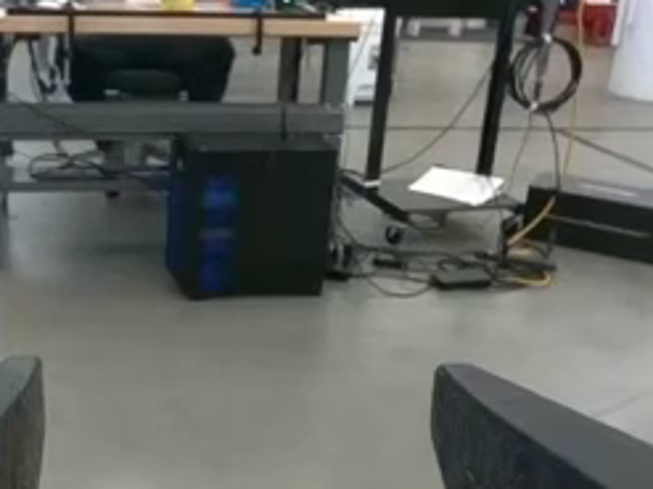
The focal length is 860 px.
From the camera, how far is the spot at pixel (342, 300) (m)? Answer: 2.31 meters.
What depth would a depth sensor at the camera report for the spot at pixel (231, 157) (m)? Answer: 2.18 meters.
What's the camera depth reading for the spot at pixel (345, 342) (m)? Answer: 2.08 meters.
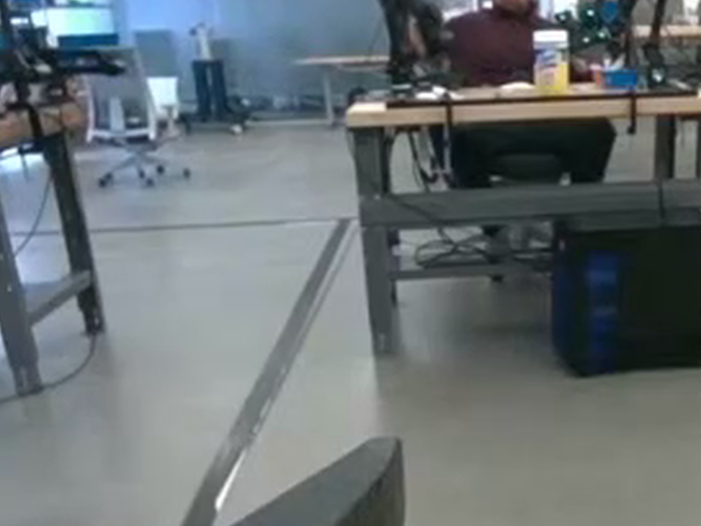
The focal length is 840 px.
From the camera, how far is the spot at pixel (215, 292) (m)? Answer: 3.11 meters.
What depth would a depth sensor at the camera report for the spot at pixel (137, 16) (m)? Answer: 5.32 meters.
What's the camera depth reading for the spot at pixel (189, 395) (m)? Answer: 2.32 meters.
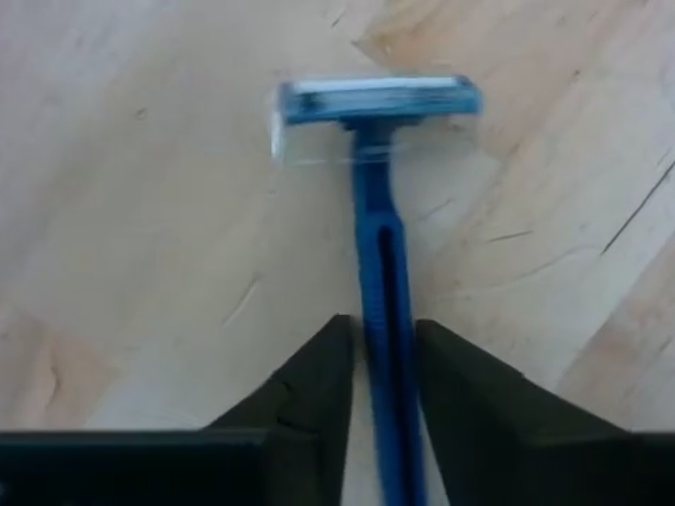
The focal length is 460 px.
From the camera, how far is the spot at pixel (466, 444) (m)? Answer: 0.07 meters.
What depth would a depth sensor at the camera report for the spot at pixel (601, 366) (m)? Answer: 0.10 meters.
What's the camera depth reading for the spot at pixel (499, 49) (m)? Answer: 0.09 meters.
